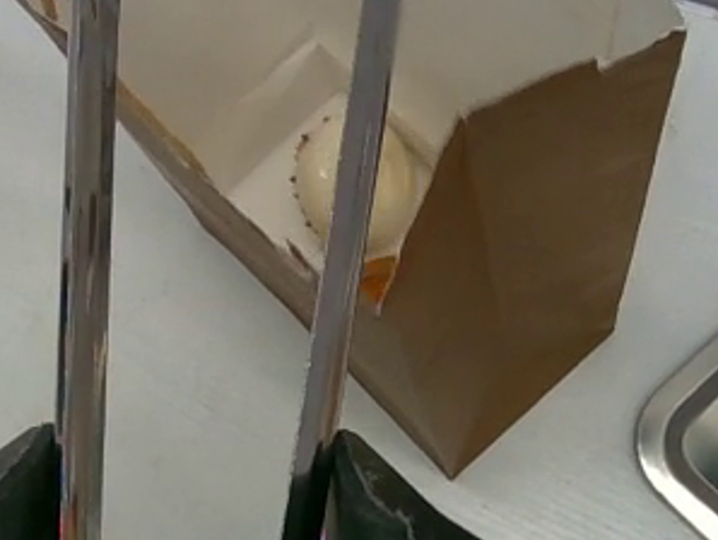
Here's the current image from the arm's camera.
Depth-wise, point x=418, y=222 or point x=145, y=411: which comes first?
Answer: point x=418, y=222
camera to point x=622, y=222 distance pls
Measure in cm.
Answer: 34.1
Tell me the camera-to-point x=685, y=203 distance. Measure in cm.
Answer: 50.3
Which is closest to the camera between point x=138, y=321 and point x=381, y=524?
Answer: point x=381, y=524
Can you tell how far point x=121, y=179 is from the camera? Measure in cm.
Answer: 57.2
